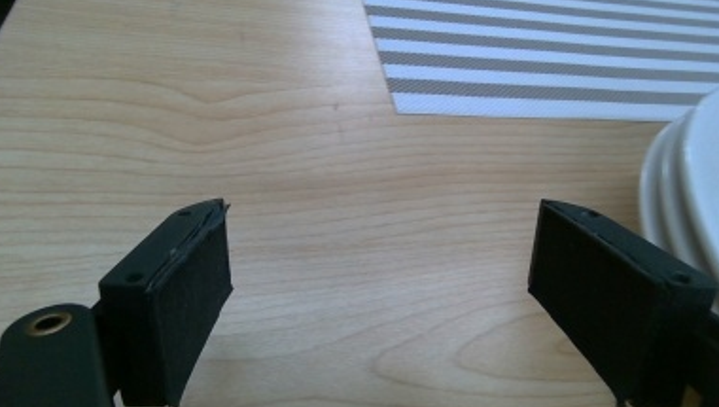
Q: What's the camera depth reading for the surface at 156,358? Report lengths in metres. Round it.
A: 0.06 metres
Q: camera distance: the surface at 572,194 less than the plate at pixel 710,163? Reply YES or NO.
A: NO
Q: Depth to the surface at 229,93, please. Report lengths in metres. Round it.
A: 0.18 metres
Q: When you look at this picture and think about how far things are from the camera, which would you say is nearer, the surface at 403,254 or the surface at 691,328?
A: the surface at 691,328
